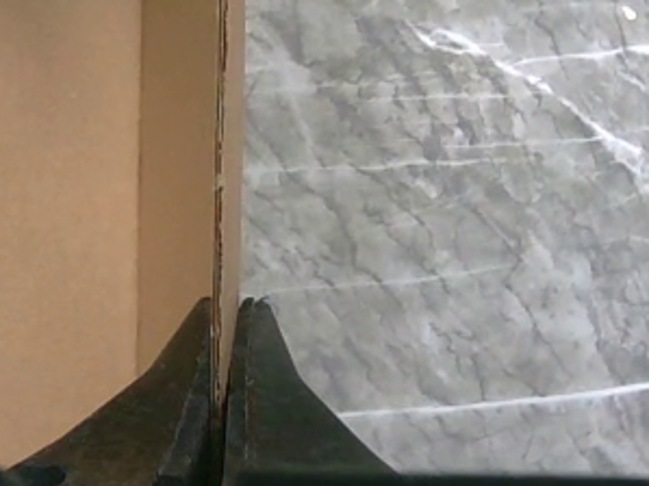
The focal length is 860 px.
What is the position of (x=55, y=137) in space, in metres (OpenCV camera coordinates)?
(-0.071, -0.028, 0.221)

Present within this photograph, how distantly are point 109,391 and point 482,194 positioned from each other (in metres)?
0.123

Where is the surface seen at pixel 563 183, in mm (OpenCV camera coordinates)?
(72, -18, 266)

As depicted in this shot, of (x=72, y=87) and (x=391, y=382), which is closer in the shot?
(x=72, y=87)

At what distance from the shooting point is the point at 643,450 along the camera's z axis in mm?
284

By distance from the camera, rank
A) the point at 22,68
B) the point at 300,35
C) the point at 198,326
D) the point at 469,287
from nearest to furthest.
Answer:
the point at 198,326 < the point at 22,68 < the point at 300,35 < the point at 469,287

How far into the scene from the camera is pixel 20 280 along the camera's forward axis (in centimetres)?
22.3

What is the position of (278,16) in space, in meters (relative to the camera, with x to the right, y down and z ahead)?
(-0.013, -0.064, 0.238)

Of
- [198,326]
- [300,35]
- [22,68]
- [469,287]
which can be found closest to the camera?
[198,326]

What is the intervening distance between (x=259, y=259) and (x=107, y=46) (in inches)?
2.85

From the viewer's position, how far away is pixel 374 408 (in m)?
0.259

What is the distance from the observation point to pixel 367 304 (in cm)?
25.5

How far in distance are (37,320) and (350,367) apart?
0.091m

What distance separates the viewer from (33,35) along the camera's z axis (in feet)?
0.711

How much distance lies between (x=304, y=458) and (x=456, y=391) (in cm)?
19.1

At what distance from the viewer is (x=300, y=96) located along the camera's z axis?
0.795 ft

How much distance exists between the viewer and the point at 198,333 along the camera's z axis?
12.4cm

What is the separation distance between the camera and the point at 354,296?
253 millimetres

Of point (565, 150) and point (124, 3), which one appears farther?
point (565, 150)

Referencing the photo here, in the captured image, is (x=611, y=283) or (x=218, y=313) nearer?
(x=218, y=313)

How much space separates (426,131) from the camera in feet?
0.830

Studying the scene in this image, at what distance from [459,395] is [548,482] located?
0.773ft

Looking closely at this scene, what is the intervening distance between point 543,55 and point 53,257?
155 mm
